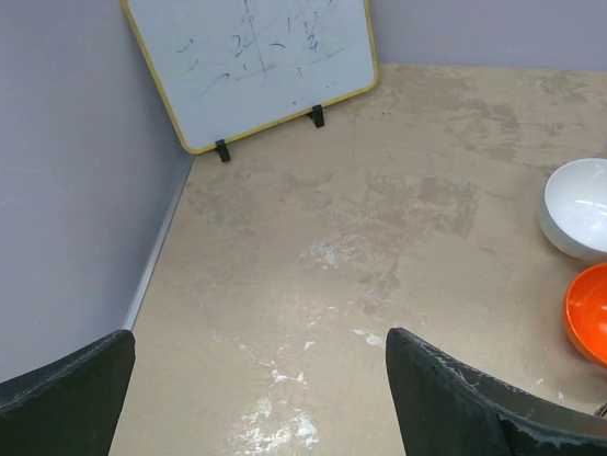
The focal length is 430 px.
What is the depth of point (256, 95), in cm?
58.4
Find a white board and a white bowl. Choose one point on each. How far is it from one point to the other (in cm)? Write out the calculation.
White board: pixel (255, 60), depth ≈ 56.1 cm
White bowl: pixel (587, 206), depth ≈ 47.9 cm
Offset in the image plane ≈ 43.4 cm
Depth offset = 56.1 − 47.9 = 8.2 cm
Straight-line distance = √(offset in the image plane² + depth offset²) = √(43.4² + 8.2²) = 44.2 cm
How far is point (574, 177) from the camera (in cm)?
47.1
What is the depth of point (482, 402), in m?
0.08
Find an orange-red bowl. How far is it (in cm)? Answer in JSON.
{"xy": [598, 318], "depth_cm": 42.9}
